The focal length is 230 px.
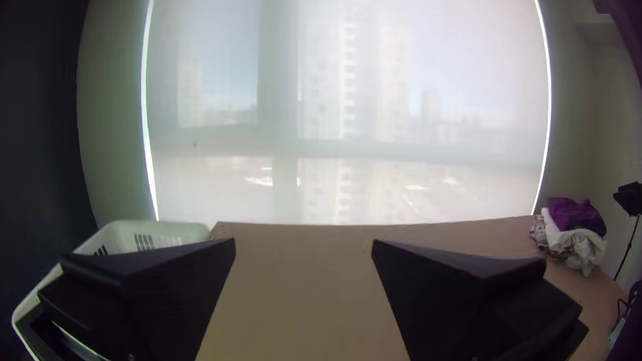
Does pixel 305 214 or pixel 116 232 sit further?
pixel 305 214

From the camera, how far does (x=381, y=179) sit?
838 millimetres

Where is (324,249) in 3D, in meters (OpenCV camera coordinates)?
(0.008, 0.158, 0.523)

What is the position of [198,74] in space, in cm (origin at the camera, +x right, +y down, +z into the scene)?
(-42.1, -37.6, 68.0)

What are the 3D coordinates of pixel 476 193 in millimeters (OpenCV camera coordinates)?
(689, 53, 872)

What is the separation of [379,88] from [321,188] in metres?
0.407

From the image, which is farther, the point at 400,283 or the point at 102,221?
the point at 102,221

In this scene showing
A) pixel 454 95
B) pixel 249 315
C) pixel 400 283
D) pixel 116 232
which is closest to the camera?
pixel 400 283

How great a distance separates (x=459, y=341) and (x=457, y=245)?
0.592 meters

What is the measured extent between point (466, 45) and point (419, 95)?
0.333 metres

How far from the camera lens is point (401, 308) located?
0.265 ft

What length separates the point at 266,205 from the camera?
84.6cm

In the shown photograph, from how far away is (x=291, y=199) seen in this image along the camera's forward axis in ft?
2.769

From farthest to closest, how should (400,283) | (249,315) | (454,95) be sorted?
(454,95), (249,315), (400,283)

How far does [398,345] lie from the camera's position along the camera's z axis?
0.269m

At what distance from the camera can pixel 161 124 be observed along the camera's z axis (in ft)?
2.378

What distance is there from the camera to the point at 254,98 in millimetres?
725

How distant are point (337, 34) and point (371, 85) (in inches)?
8.32

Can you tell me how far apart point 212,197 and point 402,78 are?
82.6 centimetres

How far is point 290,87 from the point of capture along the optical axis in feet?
2.370

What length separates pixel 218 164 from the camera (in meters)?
0.788

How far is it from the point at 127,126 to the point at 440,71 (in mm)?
1261

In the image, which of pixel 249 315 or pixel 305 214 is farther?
pixel 305 214
